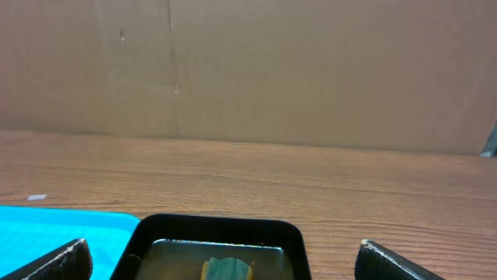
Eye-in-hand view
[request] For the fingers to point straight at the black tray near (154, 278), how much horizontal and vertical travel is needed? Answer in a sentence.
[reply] Shift it 73mm to the left and 174mm down.
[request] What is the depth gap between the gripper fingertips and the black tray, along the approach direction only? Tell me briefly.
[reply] Estimated 140mm.
